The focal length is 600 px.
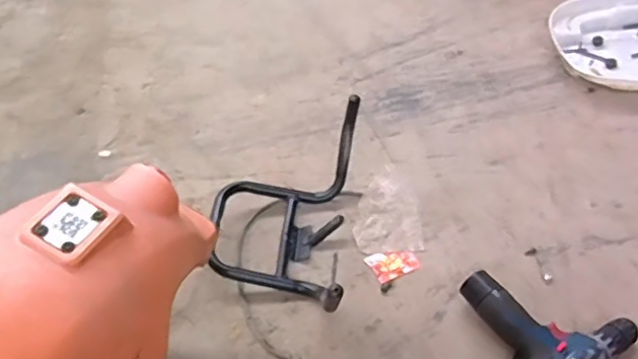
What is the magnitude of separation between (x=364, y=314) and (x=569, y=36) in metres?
0.703

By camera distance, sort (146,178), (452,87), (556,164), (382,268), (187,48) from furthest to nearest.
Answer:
(187,48) > (452,87) > (556,164) > (382,268) > (146,178)

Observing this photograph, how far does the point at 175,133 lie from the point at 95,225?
0.623 meters

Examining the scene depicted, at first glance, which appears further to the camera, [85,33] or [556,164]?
[85,33]

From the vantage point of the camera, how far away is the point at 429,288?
85.3 cm

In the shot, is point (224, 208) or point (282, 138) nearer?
point (224, 208)

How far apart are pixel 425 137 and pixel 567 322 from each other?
392mm

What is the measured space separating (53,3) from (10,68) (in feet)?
0.721

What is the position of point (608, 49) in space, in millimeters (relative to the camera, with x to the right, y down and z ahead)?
(555, -249, 1155)

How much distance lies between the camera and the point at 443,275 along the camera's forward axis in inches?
34.12

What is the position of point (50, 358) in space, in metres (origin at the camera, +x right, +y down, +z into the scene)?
(-0.193, 0.129, 0.436)

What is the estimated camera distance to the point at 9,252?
457 mm

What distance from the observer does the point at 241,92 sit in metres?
1.163

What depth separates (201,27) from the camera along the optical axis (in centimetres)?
129.0

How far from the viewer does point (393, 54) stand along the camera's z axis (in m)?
1.224

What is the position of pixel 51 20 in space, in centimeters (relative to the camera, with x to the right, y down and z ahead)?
(-57.5, -34.0, 134.0)

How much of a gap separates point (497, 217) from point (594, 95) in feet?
1.103

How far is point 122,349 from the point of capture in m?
0.488

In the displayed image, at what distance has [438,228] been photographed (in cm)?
91.6

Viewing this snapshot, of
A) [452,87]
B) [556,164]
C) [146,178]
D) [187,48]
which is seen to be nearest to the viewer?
[146,178]

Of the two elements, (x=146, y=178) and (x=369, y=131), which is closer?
(x=146, y=178)

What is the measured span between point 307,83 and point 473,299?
1.761 feet

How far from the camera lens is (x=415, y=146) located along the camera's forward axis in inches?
40.84
